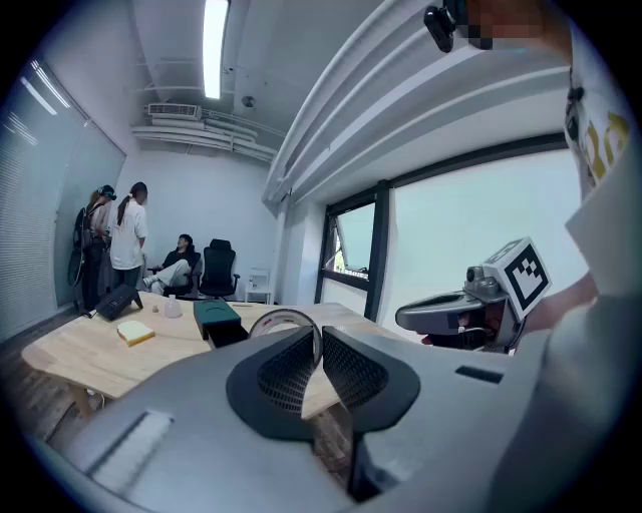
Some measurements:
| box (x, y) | (216,318) |
